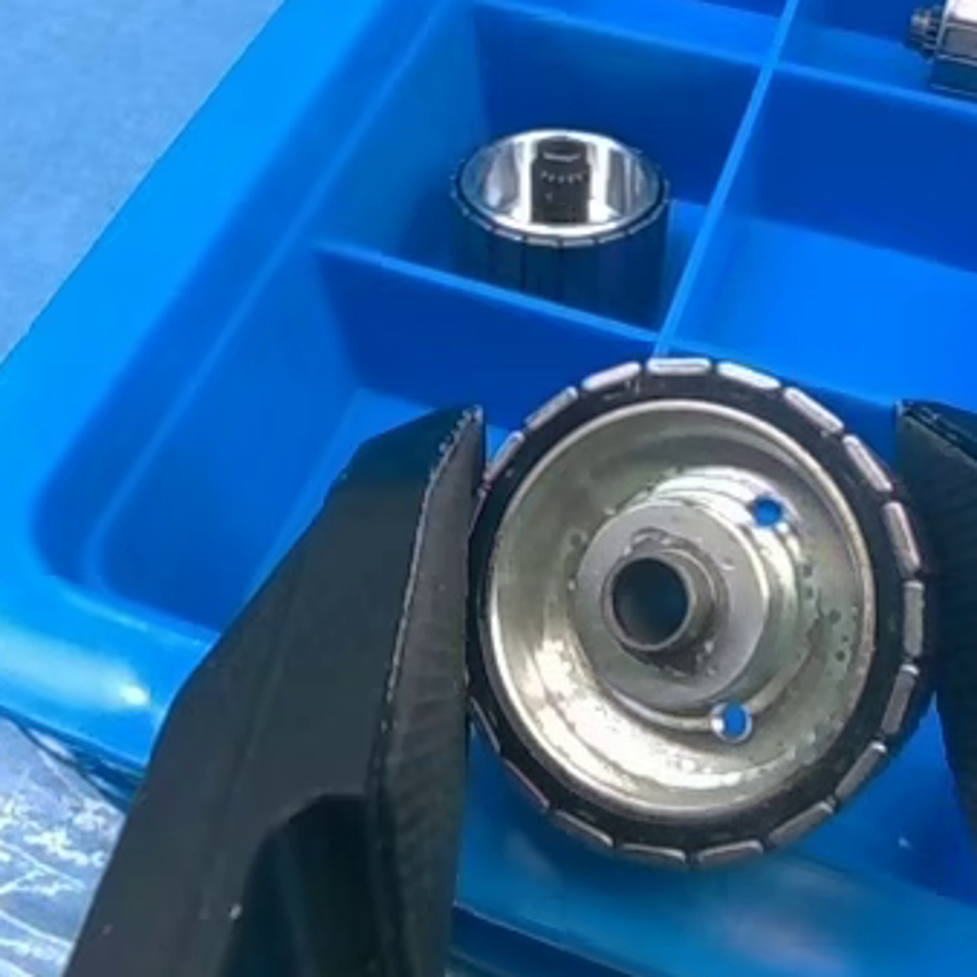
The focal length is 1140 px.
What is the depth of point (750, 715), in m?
0.090
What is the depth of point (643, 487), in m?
0.099
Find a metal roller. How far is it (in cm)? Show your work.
Position in the image: (695, 648)
Opposite edges: (696, 362), (696, 859)
Size in pixels = 859 - 362 = 497 px
Physical size ≈ 3.9 cm
Distance = focal length · physical size / size in pixels = 1140 · 3.9 / 497 = 8.9 cm
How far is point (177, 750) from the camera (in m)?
0.064
